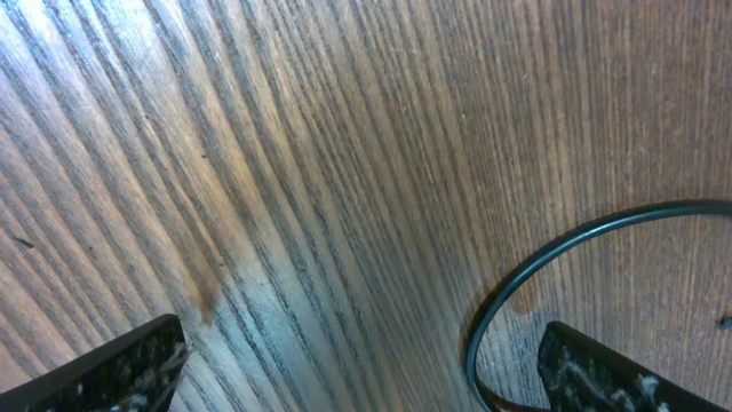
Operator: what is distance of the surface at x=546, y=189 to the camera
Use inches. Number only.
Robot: 3.4
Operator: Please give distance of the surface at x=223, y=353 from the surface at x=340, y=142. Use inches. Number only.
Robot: 2.9
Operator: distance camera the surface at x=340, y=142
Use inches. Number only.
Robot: 3.2
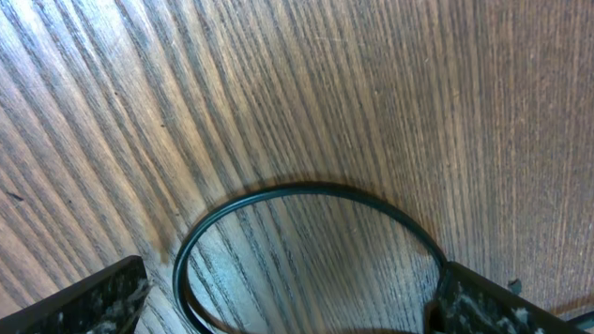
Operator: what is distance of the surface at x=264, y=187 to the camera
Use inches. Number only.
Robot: 3.6
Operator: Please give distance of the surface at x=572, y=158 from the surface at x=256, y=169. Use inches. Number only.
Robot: 3.6
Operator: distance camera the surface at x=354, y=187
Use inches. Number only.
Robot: 3.6
